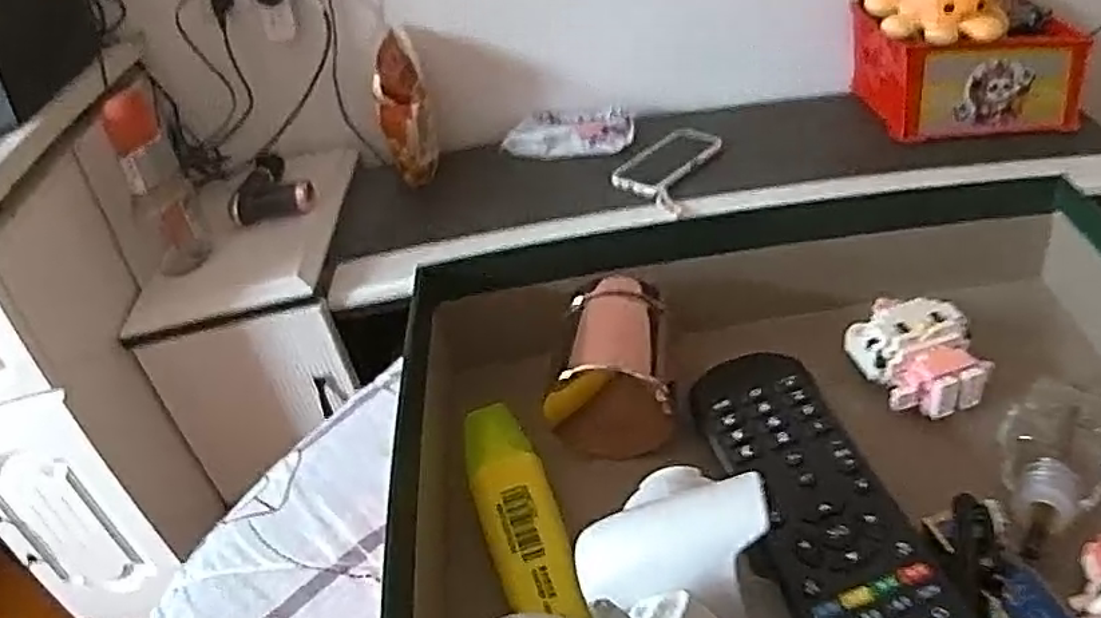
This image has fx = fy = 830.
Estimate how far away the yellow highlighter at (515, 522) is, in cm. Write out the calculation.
True size ≈ 2.6 cm
Opposite edges: (483, 533), (561, 507)
Size in the image = sqrt((561 - 483)^2 + (533 - 507)^2) = 82 px
Distance from the camera = focal length * true size / size in the image = 830 * 2.6 / 82 = 26.3 cm
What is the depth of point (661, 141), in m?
1.13
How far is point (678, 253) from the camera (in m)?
0.32
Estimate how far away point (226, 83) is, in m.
1.05
